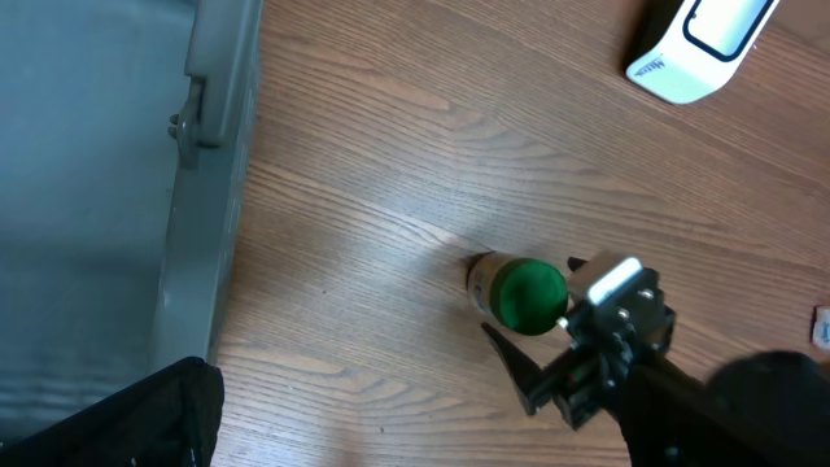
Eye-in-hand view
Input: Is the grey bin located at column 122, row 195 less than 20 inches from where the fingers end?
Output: Yes.
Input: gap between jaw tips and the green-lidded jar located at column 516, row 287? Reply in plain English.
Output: It's 11.0 inches.
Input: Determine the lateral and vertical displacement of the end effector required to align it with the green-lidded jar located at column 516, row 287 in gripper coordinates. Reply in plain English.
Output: It's 3.4 inches right and 5.0 inches down.
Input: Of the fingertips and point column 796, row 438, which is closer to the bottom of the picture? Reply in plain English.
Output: Point column 796, row 438 is nearer the bottom of the picture than the fingertips.
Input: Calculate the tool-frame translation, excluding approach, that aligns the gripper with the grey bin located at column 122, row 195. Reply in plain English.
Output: You'd move 10.0 inches left and 2.2 inches down.
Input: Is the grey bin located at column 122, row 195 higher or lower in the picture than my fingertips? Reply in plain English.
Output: In the picture, the grey bin located at column 122, row 195 appears higher than the fingertips.
